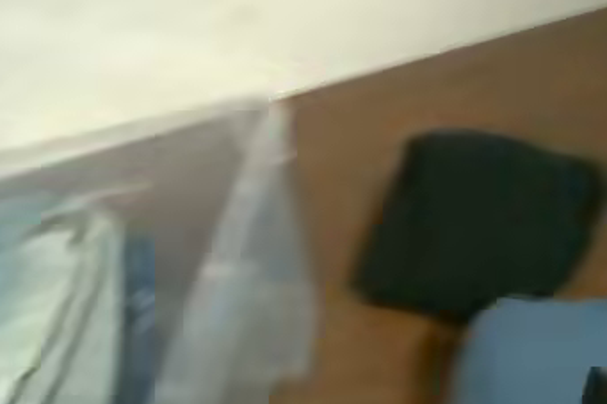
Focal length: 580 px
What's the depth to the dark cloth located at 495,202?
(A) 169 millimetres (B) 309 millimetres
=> (B)
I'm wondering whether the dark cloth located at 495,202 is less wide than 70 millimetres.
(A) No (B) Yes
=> (A)
